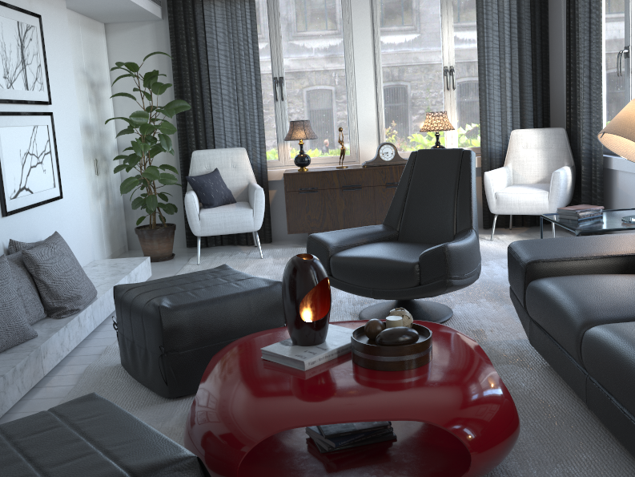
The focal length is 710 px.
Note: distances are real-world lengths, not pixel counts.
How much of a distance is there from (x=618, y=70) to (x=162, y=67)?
3.52m

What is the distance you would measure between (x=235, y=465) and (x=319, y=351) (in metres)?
0.47

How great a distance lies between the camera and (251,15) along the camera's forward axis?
18.5 ft

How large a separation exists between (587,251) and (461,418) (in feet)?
4.56

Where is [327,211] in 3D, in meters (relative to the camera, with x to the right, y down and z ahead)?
(0.08, -0.21, 5.56)

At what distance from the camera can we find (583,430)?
2.22m

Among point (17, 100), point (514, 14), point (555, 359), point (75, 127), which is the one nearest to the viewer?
point (555, 359)

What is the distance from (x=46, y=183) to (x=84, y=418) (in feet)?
9.03

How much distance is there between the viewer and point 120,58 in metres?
5.85

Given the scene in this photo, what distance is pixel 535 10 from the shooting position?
5630 millimetres

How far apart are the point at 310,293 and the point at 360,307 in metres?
1.56

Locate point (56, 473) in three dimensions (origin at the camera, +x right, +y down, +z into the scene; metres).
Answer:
(-0.51, 0.46, 1.42)

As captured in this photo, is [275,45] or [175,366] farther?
[275,45]

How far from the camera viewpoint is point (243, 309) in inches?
112

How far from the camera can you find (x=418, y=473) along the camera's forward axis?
202 cm

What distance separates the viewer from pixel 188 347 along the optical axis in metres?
2.72

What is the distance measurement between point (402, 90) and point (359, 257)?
288 cm

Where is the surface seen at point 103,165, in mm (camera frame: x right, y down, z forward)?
(-1677, -573, 5589)

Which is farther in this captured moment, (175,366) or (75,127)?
(75,127)

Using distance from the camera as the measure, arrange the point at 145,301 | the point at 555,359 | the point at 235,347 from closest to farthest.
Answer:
the point at 235,347, the point at 555,359, the point at 145,301

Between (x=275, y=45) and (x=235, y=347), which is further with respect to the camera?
(x=275, y=45)

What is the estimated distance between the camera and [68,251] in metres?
3.71

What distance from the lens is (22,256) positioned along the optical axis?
3.39 metres
